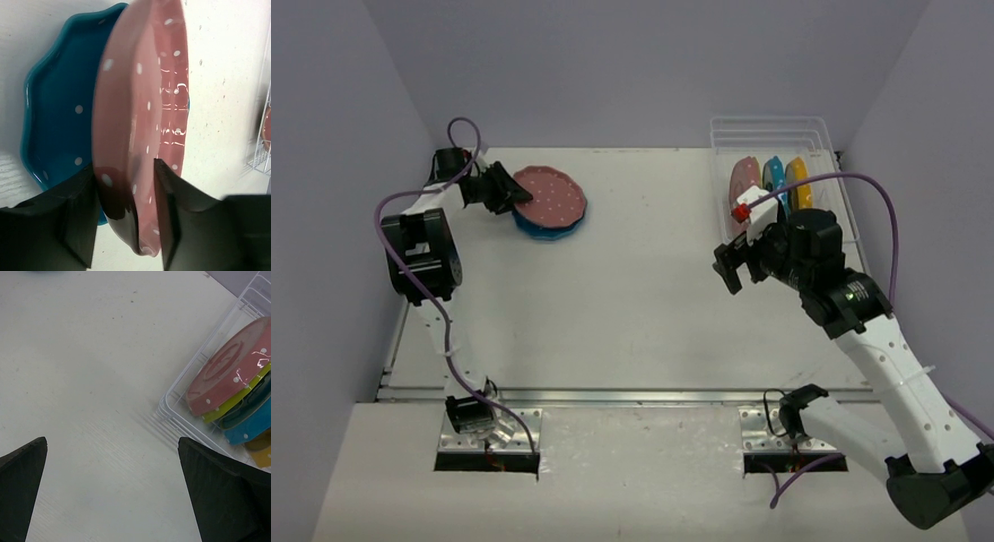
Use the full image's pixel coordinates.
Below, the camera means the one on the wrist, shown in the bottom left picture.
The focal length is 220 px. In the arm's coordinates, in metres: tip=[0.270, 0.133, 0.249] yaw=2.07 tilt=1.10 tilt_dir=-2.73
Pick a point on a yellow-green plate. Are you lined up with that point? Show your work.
Yellow-green plate: at (230, 406)
Spot straight below the gripper: (90, 457)
Gap right in the image ≈ 0.190 m
Gap up in the image ≈ 0.064 m
Image right, in the arm's axes = (cos(yaw), sin(yaw)) = (cos(2.07), sin(2.07)) = (-0.479, 0.878)
Image up, in the arm's axes = (-sin(yaw), cos(yaw)) = (-0.878, -0.479)
Move = gap right × image right + gap up × image up = 0.190 × (-0.479, 0.878) + 0.064 × (-0.878, -0.479) = (-0.147, 0.136) m
Target = tip + move = (0.270, 0.133) + (-0.147, 0.136) = (0.123, 0.269) m
Length of the move = √((-0.147)² + 0.136²) = 0.200 m
Lined up (within 0.02 m)? 0.200 ≥ 0.02, so no
